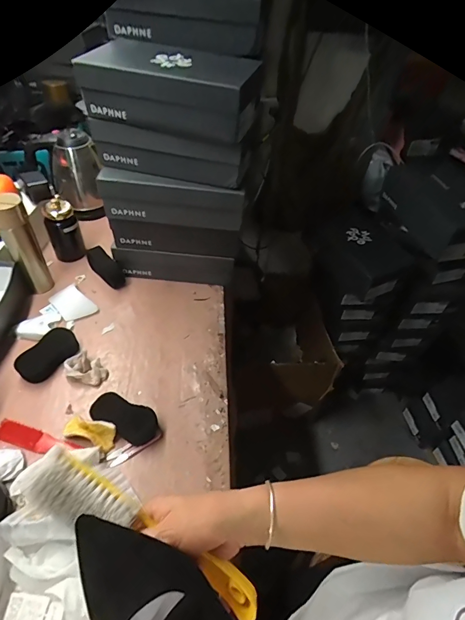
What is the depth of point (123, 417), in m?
0.673
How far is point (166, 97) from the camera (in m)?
0.622
